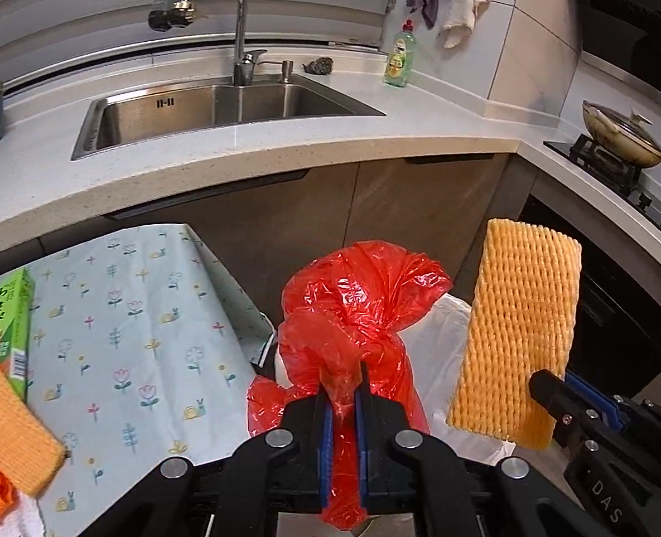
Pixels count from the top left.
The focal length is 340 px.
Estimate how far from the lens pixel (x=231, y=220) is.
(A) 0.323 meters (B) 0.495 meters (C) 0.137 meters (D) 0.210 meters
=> B
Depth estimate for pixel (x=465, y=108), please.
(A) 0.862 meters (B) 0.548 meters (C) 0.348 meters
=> A
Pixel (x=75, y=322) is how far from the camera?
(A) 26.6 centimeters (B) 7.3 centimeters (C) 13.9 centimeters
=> A
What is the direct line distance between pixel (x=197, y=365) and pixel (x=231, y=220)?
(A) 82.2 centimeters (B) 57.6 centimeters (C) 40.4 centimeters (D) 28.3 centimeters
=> D
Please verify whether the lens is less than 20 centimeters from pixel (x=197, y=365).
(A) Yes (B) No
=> B
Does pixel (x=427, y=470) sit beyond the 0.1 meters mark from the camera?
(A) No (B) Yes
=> A
